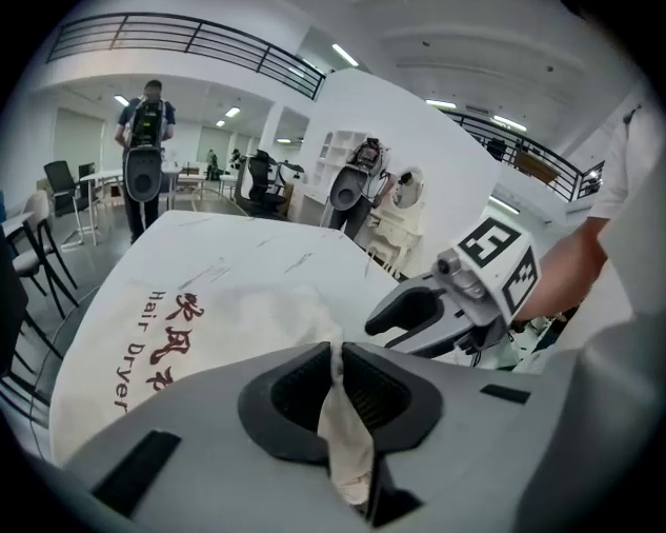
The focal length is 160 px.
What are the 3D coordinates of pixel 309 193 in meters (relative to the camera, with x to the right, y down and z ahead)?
(-0.405, -1.270, 2.598)

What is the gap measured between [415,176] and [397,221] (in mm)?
731

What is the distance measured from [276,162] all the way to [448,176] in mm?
2980

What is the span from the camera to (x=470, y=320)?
0.369ft

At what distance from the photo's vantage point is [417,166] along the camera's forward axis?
192.6 cm

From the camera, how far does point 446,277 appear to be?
0.503 ft

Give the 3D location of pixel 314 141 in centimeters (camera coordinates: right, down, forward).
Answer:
(-44.1, -282.0, 303.3)

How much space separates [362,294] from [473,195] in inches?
92.43

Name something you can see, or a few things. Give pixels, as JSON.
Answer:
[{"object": "backpack", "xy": [145, 132]}]

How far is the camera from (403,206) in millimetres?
2180

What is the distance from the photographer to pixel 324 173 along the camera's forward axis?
2.75m

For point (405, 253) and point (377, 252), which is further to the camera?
point (377, 252)

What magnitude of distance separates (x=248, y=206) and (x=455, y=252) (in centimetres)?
317.2

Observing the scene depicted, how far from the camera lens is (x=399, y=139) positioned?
1.98 meters

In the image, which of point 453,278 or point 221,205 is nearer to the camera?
point 453,278

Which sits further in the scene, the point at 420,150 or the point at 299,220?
the point at 299,220

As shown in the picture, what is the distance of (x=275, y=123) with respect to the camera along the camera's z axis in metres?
2.72

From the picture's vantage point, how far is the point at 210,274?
0.26 m
